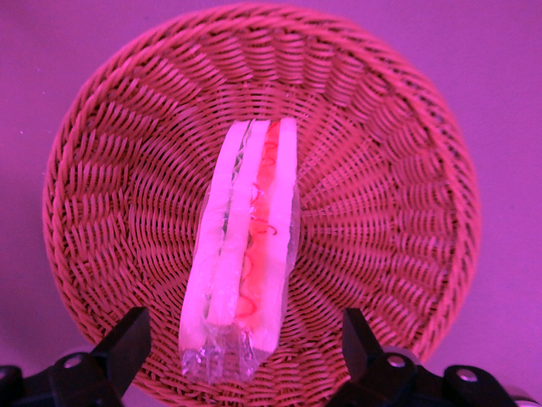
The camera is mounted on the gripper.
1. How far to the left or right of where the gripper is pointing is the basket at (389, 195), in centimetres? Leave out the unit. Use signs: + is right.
10.2
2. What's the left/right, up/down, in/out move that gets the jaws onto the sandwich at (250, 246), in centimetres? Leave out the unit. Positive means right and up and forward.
[0.0, 3.2, 0.9]
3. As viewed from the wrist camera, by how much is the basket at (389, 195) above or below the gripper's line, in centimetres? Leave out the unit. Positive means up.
4.7
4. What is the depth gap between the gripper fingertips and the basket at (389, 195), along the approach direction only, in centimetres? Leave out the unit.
9.7
